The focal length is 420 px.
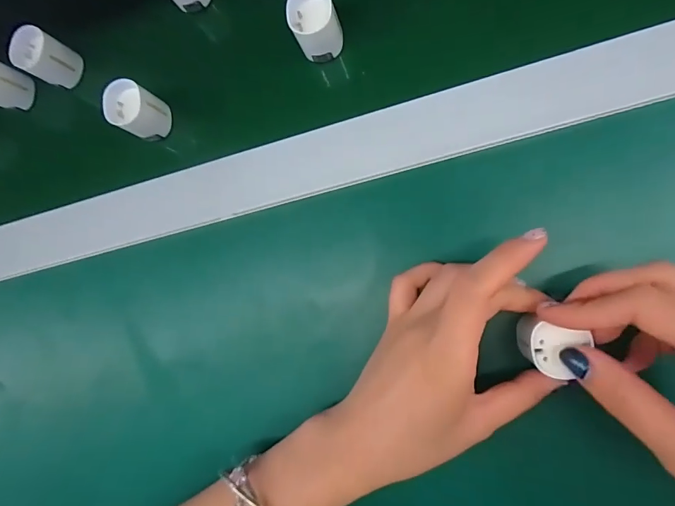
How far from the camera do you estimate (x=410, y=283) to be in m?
0.239

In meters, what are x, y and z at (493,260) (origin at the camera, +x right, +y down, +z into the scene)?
(0.070, 0.003, 0.190)

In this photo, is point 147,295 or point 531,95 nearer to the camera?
point 531,95

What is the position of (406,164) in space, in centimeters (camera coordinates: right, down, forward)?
(4.5, -5.8, 27.4)

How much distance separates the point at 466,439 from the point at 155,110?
279 millimetres

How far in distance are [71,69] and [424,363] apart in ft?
1.062

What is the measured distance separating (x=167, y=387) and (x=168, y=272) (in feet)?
0.276

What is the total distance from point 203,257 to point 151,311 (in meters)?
0.054

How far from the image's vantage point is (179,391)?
299 millimetres

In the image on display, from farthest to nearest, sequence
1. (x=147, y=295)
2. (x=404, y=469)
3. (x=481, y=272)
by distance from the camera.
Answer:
(x=147, y=295), (x=404, y=469), (x=481, y=272)

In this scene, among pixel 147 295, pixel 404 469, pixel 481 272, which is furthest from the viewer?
pixel 147 295

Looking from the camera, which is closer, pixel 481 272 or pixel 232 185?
pixel 481 272

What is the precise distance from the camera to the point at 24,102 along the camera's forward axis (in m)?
0.328

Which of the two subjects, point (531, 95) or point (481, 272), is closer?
point (481, 272)

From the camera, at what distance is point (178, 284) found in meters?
0.291

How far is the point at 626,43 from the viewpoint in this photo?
9.83 inches

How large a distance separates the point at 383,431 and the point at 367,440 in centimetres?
1.1

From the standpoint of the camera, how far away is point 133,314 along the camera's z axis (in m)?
0.298

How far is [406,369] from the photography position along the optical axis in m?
0.206

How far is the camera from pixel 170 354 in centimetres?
29.6

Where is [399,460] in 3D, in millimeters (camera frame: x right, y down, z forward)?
(30, 102, 206)

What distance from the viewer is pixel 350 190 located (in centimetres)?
26.9

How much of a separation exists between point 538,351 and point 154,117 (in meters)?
0.278
